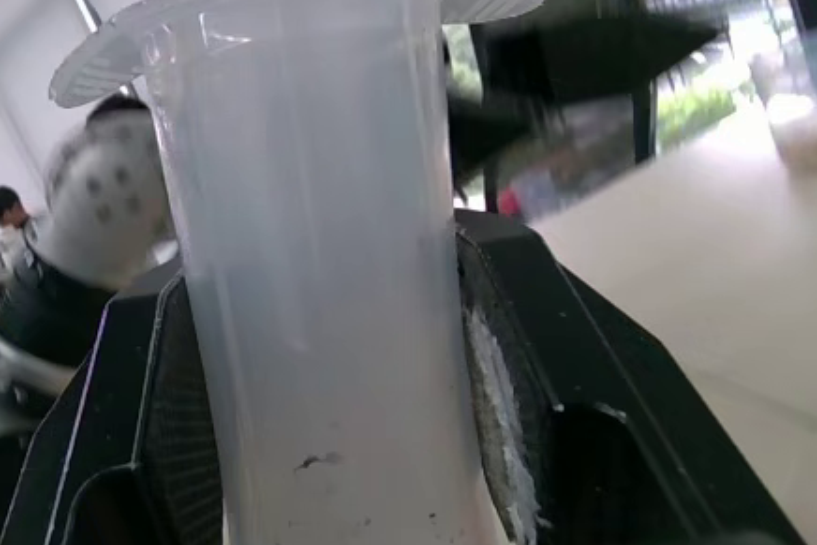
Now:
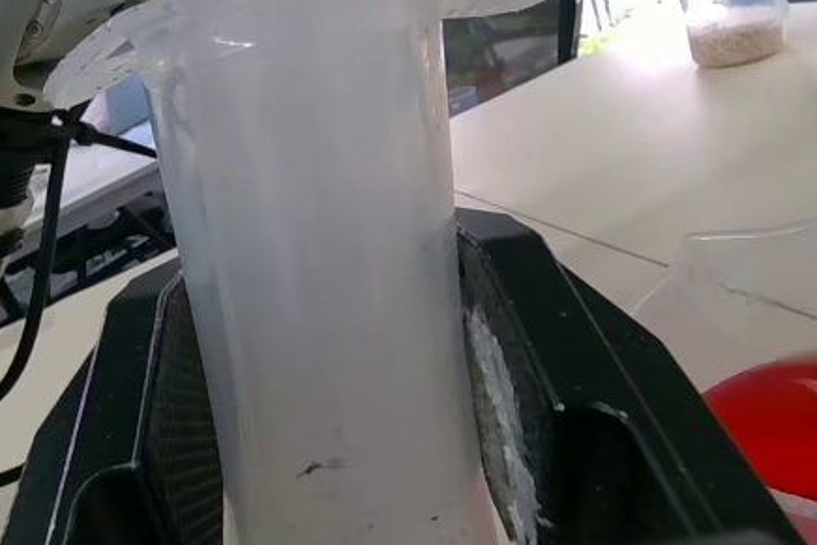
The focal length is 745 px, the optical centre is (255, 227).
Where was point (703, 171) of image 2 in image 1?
[805, 288]
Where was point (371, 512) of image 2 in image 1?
moved
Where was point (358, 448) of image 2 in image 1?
moved
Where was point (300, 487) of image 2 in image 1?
moved
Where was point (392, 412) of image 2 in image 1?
moved
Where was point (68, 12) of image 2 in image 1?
hidden
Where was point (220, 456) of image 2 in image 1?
on the gripper
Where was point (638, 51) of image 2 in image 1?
[720, 145]
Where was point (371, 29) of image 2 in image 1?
moved
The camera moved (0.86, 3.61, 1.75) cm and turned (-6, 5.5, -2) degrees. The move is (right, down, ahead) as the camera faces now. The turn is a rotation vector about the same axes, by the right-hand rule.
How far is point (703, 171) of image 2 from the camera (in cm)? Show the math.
Match in image 1: (805, 288)
Lens distortion: too large to triangulate
Depth by eye: about 47.3 cm
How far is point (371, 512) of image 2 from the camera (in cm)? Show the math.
Match in image 1: it moved, so can't triangulate
Depth by eye: about 8.3 cm
